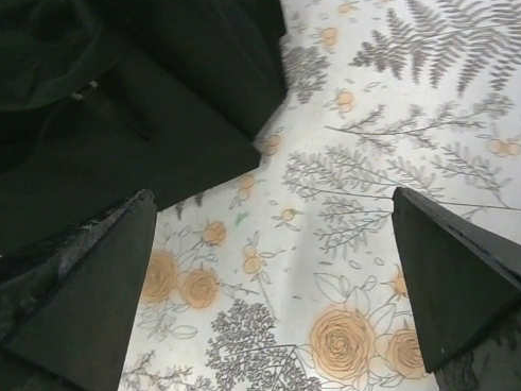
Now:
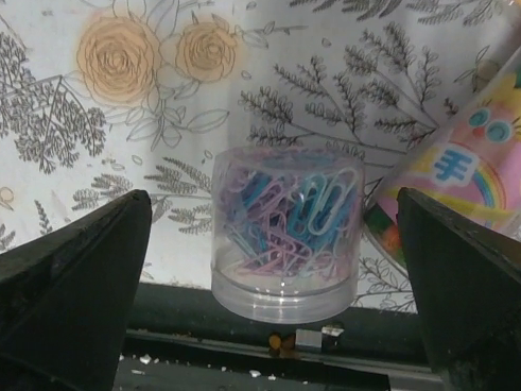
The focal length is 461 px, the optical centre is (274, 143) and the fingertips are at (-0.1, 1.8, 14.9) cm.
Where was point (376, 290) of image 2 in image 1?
out of view
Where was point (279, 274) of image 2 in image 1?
out of view
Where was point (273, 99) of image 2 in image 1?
out of view
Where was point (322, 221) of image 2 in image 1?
out of view
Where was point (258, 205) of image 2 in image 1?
out of view
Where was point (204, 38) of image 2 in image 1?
[411, 342]
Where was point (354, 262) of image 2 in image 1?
out of view
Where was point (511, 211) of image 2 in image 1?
out of view
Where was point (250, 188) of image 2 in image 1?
out of view
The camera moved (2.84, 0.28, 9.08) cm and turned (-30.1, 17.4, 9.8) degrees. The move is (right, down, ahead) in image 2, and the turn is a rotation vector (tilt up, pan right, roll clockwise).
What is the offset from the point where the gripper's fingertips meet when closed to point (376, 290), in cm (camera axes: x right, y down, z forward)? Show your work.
Match in image 1: out of view, so can't triangulate
Depth by eye: about 21.7 cm
Right of the camera = (x - centre x) * depth / focal length = (376 - 274) * 21.7 / 461 = 4.8 cm
Down from the camera = (y - centre y) * depth / focal length = (290 - 143) * 21.7 / 461 = 6.9 cm
Offset = (right, down, depth) - fingertips = (4.8, 6.9, 21.7) - (-0.1, 1.8, 14.9) = (4.9, 5.1, 6.8) cm
Would closing now pinch that exact spot? no
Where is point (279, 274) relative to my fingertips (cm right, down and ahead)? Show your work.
Match in image 1: out of view, so can't triangulate
Depth by eye: about 15.9 cm
Right of the camera = (x - centre x) * depth / focal length = (279 - 274) * 15.9 / 461 = 0.2 cm
Down from the camera = (y - centre y) * depth / focal length = (274 - 143) * 15.9 / 461 = 4.5 cm
Offset = (right, down, depth) - fingertips = (0.2, 4.5, 15.9) - (-0.1, 1.8, 14.9) = (0.3, 2.7, 1.0) cm
Would closing now pinch that exact spot? no
